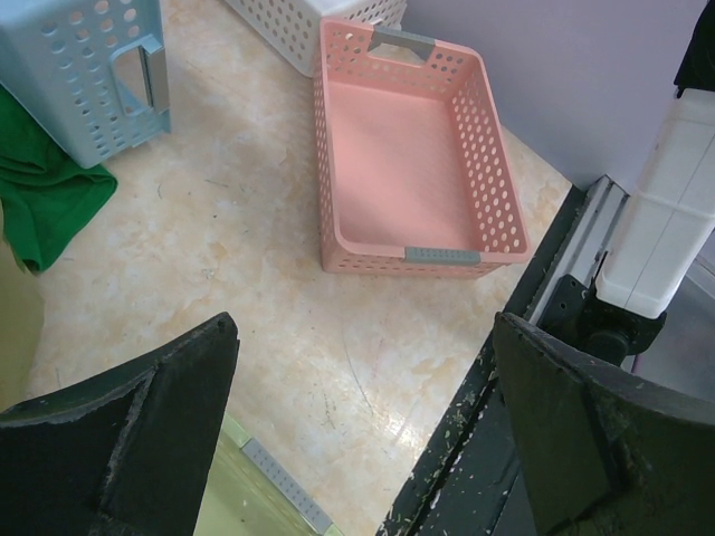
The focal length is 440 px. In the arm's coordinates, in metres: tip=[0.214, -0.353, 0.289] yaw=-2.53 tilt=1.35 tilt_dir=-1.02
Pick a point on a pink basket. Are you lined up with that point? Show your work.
Pink basket: at (420, 200)
Going straight down, the gripper lands at: (278, 426)
Offset right in the image ≈ 0.146 m
Offset up in the image ≈ 0.267 m
Image right, in the arm's axes = (cos(yaw), sin(yaw)) = (cos(-2.53), sin(-2.53)) = (-0.819, -0.574)
Image up, in the arm's axes = (-sin(yaw), cos(yaw)) = (0.574, -0.819)
Move = offset right × image right + offset up × image up = 0.146 × (-0.819, -0.574) + 0.267 × (0.574, -0.819) = (0.034, -0.302) m
Goal = tip + move = (0.214, -0.353) + (0.034, -0.302) = (0.248, -0.655) m
Length of the move = √(0.034² + (-0.302)²) = 0.304 m
Lined up (within 0.02 m)? 0.304 ≥ 0.02, so no
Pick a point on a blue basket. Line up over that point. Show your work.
Blue basket: at (63, 47)
Going straight down, the gripper lands at: (278, 426)
Offset right in the image ≈ -0.181 m
Offset up in the image ≈ 0.207 m
Image right, in the arm's axes = (cos(yaw), sin(yaw)) = (cos(-2.53), sin(-2.53)) = (-0.819, -0.574)
Image up, in the arm's axes = (-sin(yaw), cos(yaw)) = (0.574, -0.819)
Move = offset right × image right + offset up × image up = -0.181 × (-0.819, -0.574) + 0.207 × (0.574, -0.819) = (0.267, -0.066) m
Goal = tip + move = (0.214, -0.353) + (0.267, -0.066) = (0.481, -0.419) m
Length of the move = √(0.267² + (-0.066)²) = 0.275 m
Lined up to begin with (within 0.02 m)? 0.275 ≥ 0.02, so no
